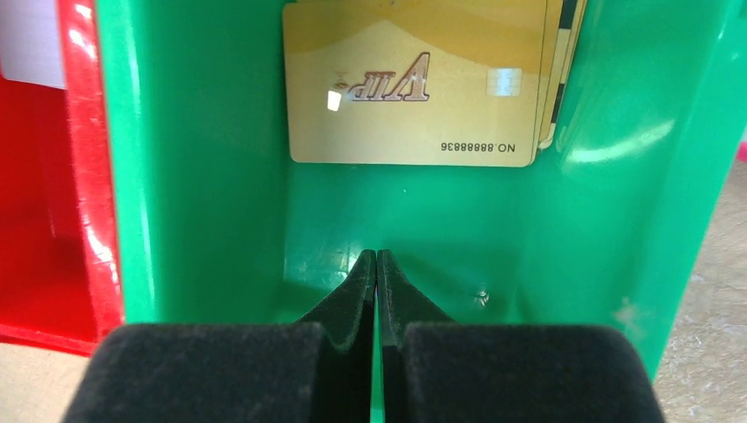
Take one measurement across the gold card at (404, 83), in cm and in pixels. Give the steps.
True size ~ 8.4 cm
Opposite edges: (286, 83), (538, 83)
Size in the image = 538 - 286 = 252 px
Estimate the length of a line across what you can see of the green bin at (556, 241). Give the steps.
True size ~ 12.2 cm
Opposite edges: (115, 188), (720, 188)
Size in the image = 720 - 115 = 605 px
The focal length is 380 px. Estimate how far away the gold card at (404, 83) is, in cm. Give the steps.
Depth = focal length * true size / size in the image = 380 * 8.4 / 252 = 12.7 cm
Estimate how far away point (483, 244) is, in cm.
15.3
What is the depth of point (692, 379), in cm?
15.7
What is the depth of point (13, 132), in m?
0.16
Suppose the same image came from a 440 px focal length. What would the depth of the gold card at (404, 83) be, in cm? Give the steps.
Depth = focal length * true size / size in the image = 440 * 8.4 / 252 = 14.7 cm
